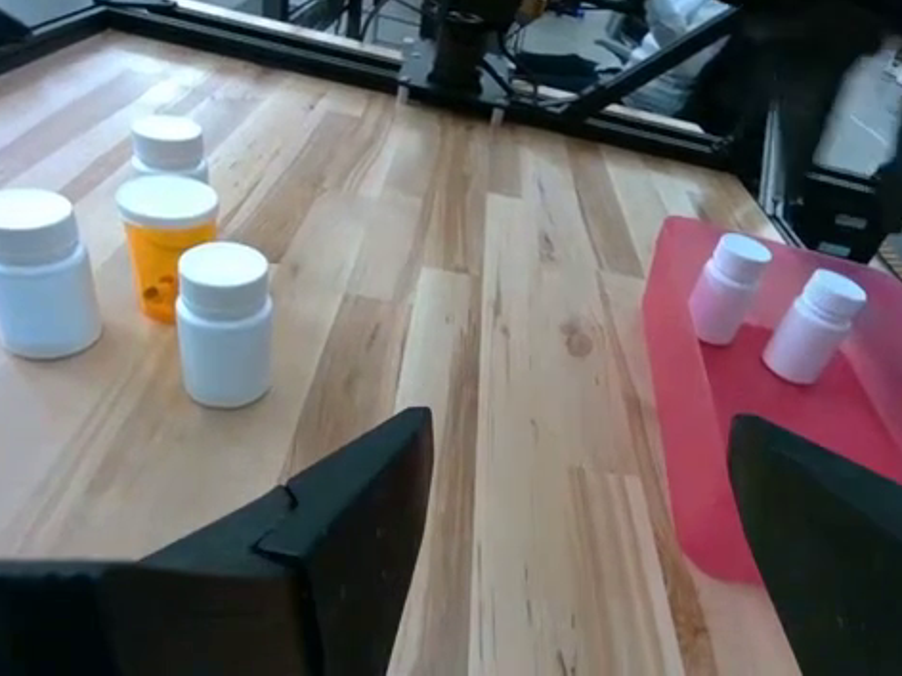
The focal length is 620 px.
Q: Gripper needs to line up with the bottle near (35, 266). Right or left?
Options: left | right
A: left
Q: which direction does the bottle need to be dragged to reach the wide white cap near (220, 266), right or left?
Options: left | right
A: right
